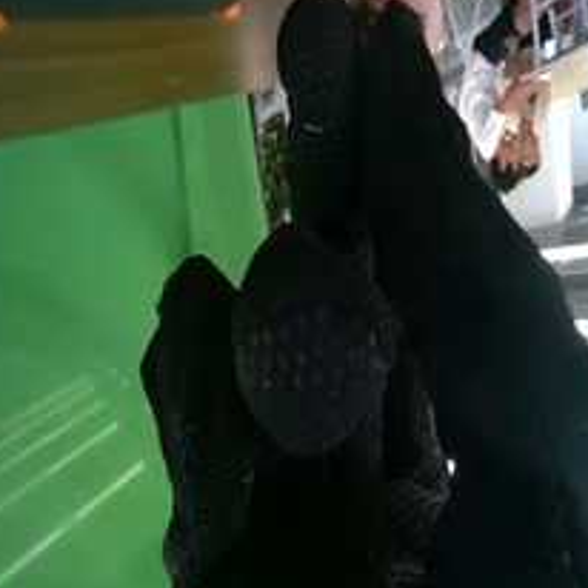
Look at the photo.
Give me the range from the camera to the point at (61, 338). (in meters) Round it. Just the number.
0.97

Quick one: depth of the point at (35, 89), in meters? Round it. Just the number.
0.23

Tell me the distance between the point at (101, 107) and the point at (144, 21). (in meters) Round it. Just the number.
0.10

